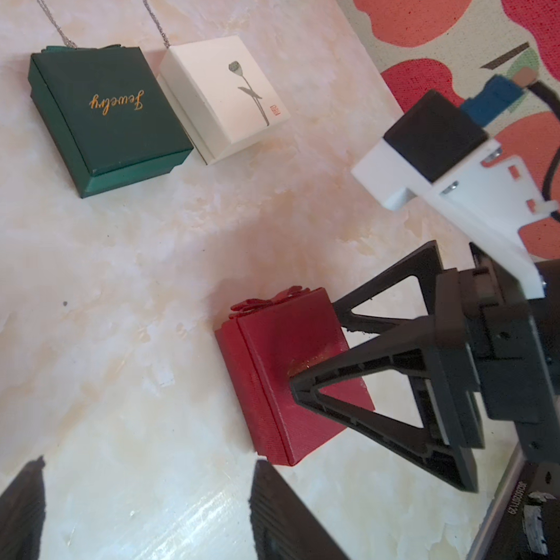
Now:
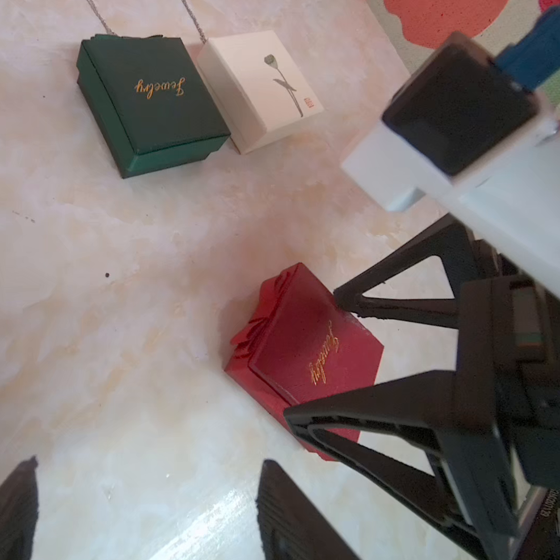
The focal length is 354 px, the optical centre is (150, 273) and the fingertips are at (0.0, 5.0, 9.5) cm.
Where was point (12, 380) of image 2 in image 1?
out of view
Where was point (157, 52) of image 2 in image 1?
[113, 64]
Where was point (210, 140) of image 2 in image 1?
[171, 156]
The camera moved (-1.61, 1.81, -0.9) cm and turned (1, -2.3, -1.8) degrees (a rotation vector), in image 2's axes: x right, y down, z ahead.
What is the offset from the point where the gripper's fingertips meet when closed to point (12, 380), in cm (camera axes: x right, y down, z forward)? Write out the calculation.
In image 1: out of view, so can't triangulate
Depth ≈ 18.3 cm
Right of the camera ≈ -7.2 cm
Down from the camera ≈ 5.2 cm
Offset = (right, down, depth) − fingertips = (-7.2, 5.2, 18.3) − (0.0, 5.0, 9.5) = (-7.2, 0.2, 8.8) cm
Between the fingers? no
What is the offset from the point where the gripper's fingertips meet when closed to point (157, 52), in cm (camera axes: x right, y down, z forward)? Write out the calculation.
In image 1: (113, 64)
Lens distortion: small
Without the rotation = (113, 64) rotated by (-1, 2.3, 1.8) degrees = (134, 72)
Parallax in x = 134 − 157 = -23 px
Pixels from centre = 134 − 150 = -16 px
Depth = (focal length × move right − pixels from centre × move ahead) ÷ parallax = (354 × (-1.61) − (-16) × (-0.9)) ÷ (-23) = (-569.94 − 14.4) ÷ (-23) = -584.34 ÷ (-23) = 25.4 cm
Right of the camera ≈ 0.4 cm
Down from the camera ≈ -14.8 cm
Offset = (right, down, depth) − fingertips = (0.4, -14.8, 25.4) − (0.0, 5.0, 9.5) = (0.4, -19.8, 15.9) cm
Between the fingers? no
